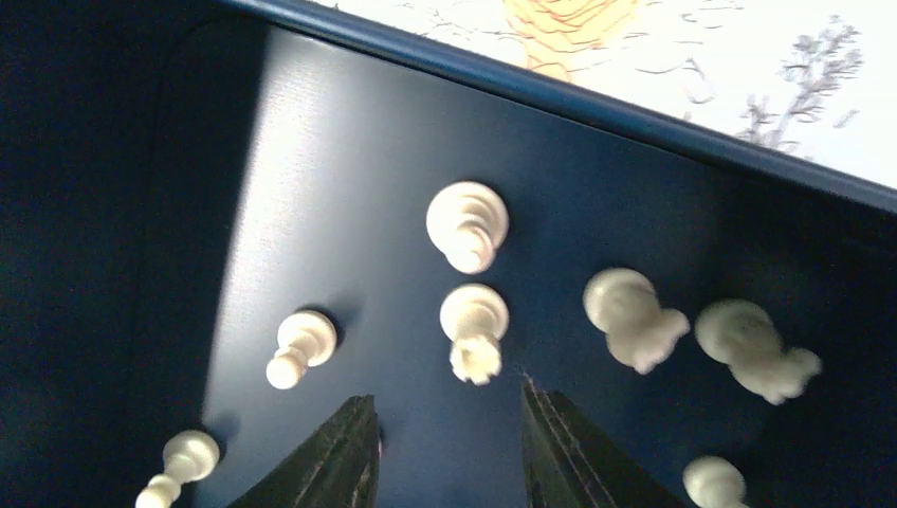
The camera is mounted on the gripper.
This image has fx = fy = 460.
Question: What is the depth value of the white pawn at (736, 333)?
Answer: That's 11.1 cm.

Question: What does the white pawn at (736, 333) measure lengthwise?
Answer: Roughly 2.9 cm.

